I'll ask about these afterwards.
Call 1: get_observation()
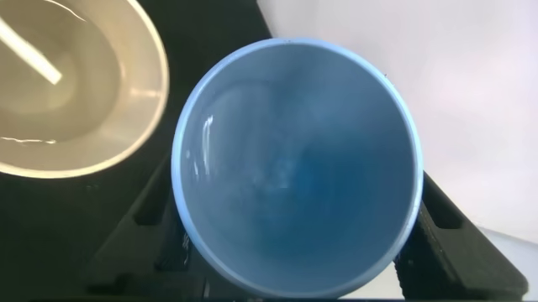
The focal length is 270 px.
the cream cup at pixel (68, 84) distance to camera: 0.173 m.
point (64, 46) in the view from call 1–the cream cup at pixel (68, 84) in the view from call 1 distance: 0.023 m.
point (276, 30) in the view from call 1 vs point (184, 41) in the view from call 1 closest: Point (184, 41) in the view from call 1.
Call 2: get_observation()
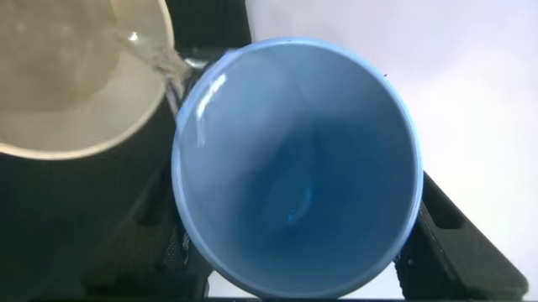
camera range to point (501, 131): 0.366 m.
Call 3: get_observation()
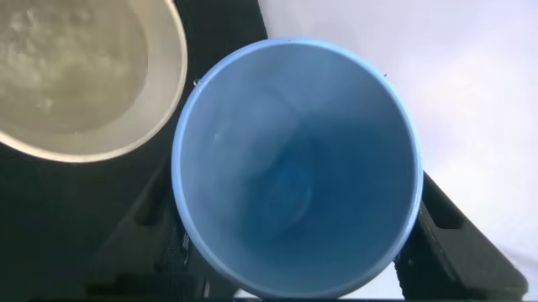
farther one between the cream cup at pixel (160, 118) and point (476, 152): Point (476, 152).
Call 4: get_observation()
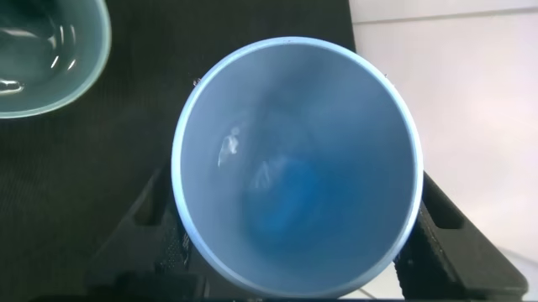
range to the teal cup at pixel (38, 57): 0.172 m.
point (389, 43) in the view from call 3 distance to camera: 0.326 m.
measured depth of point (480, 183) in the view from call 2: 0.384 m.
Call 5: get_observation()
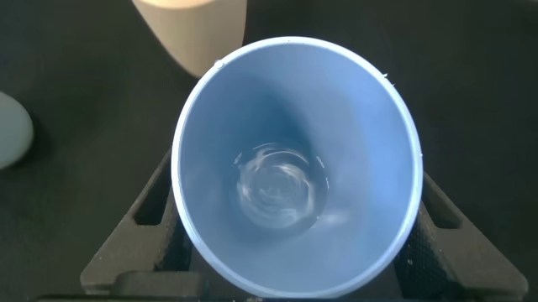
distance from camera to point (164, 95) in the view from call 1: 0.129 m.
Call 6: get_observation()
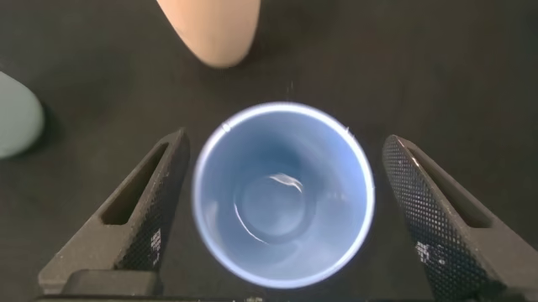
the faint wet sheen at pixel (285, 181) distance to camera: 0.208 m.
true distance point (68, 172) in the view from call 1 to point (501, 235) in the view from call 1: 0.464 m.
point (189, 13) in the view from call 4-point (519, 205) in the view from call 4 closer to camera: Point (189, 13) in the view from call 4.
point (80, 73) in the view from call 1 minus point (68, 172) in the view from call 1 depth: 0.066 m.
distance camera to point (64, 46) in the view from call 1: 0.166 m.
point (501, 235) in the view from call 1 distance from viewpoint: 0.350 m.
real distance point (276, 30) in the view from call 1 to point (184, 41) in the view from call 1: 0.126 m.
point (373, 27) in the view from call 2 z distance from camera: 0.328 m.
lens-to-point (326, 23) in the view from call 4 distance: 0.351 m.
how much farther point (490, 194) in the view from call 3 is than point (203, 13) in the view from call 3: 0.146 m.
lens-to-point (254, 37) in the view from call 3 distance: 0.300 m.
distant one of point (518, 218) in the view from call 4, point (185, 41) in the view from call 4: Point (518, 218) in the view from call 4.
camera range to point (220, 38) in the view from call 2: 0.280 m.
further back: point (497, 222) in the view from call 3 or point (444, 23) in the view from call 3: Point (497, 222) in the view from call 3.
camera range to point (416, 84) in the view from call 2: 0.345 m.
